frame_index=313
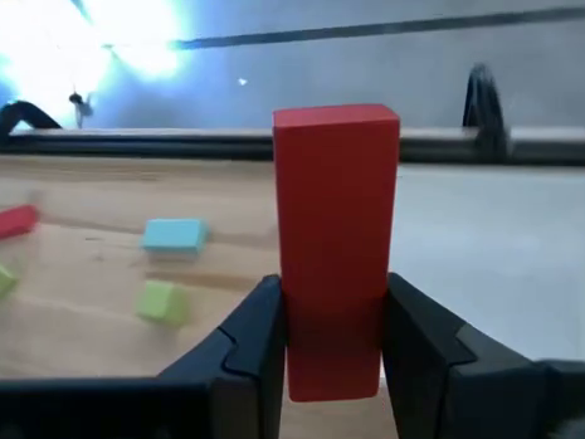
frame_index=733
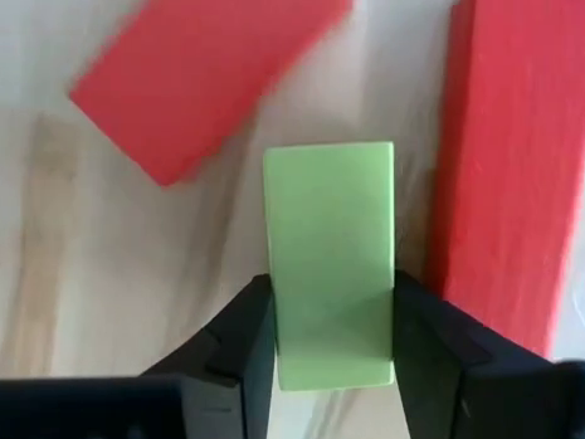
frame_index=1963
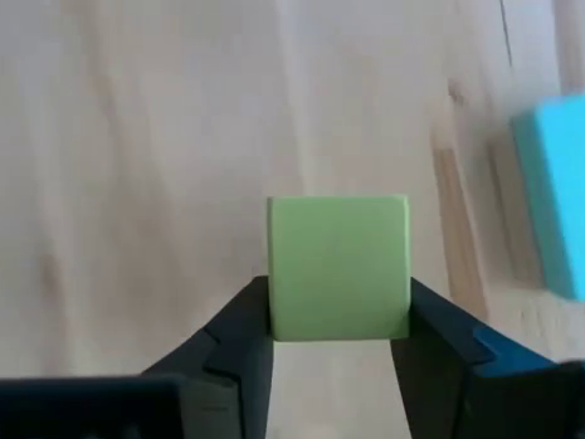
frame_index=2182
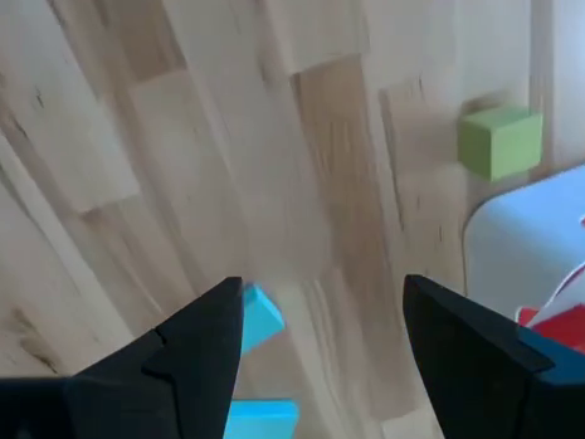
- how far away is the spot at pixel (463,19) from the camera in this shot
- About 21.7 cm.
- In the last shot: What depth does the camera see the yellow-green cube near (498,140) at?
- About 21.7 cm.
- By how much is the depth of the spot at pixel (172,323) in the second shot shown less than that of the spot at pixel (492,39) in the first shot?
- 152.2 cm.
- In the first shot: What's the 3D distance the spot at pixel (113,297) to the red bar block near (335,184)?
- About 38.1 cm.
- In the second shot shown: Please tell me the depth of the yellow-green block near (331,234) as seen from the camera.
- About 8.8 cm.
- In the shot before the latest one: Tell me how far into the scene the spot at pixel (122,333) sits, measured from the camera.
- About 15.2 cm.
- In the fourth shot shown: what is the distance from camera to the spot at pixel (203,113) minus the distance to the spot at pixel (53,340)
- About -3.6 cm.
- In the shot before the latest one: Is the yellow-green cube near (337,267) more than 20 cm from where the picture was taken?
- No.
